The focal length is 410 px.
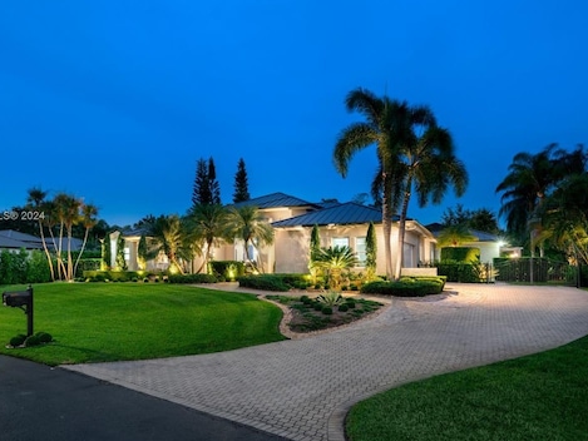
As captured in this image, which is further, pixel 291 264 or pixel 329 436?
pixel 291 264

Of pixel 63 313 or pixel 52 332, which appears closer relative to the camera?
pixel 52 332

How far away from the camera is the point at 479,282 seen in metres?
26.0

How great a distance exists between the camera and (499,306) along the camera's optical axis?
15.1 metres

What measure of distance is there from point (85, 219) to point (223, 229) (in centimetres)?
1219

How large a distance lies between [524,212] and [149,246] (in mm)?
33264

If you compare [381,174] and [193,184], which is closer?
[381,174]

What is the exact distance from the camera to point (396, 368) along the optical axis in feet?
24.8

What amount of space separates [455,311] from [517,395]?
8.88 meters

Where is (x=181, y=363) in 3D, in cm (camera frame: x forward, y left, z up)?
(772, 213, -271)

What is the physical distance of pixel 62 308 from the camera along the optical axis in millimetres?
14798

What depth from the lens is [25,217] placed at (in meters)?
28.1

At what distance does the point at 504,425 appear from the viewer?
4684 millimetres

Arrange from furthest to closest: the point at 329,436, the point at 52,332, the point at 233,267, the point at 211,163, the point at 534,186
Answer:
the point at 211,163 → the point at 534,186 → the point at 233,267 → the point at 52,332 → the point at 329,436

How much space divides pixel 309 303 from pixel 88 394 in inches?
363

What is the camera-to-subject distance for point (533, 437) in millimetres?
4362

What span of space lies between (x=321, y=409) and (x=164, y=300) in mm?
12302

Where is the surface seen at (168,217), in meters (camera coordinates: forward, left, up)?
(26.63, 8.21, 0.20)

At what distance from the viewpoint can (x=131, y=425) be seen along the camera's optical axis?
4648 millimetres

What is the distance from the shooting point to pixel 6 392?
19.1 ft

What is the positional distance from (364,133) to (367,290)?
8151mm

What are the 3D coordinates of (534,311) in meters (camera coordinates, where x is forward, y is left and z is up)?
(13.93, -8.06, -3.05)

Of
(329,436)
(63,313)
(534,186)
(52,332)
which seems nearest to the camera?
(329,436)
